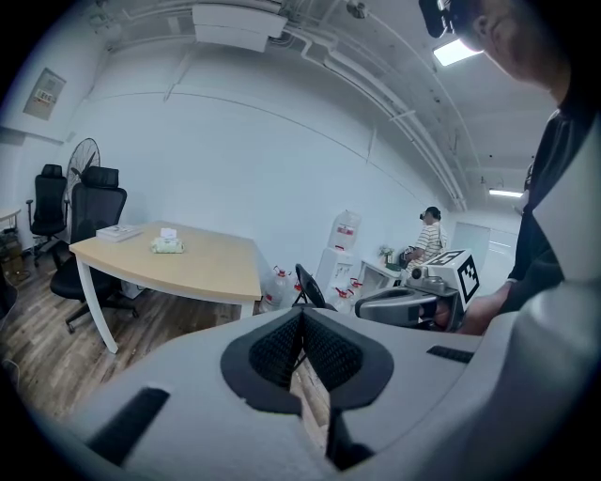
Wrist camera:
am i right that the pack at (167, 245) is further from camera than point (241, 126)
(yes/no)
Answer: No
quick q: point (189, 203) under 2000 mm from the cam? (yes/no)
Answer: Yes
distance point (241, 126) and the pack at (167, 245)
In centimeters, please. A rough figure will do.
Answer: About 135 cm, straight-line.
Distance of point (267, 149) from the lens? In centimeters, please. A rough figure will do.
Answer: It's roughly 133 cm from the lens.
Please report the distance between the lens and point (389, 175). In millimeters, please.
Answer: Close to 1956 mm.
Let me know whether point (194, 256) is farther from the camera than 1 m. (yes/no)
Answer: No
